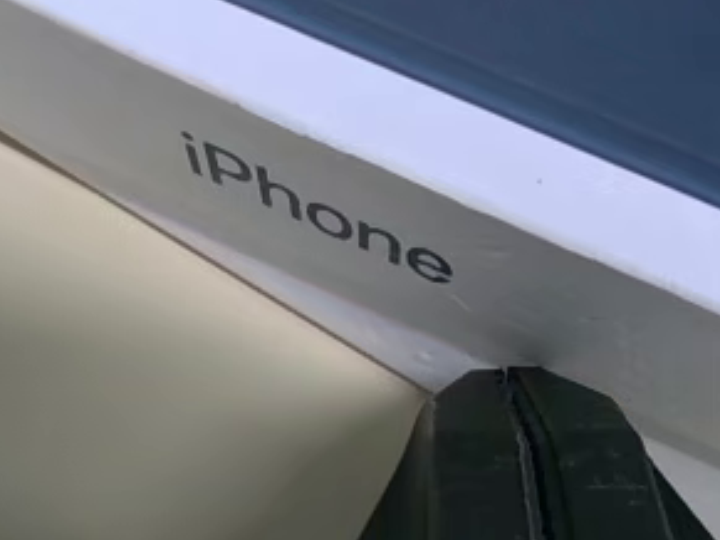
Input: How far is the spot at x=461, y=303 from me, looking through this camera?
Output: 8.7 cm
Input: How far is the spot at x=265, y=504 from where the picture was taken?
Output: 11.0 cm
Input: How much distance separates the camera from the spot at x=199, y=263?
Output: 12.4 cm
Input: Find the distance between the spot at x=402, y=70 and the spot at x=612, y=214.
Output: 2.1 cm
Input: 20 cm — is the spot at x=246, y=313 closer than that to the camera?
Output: yes
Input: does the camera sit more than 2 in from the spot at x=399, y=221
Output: yes
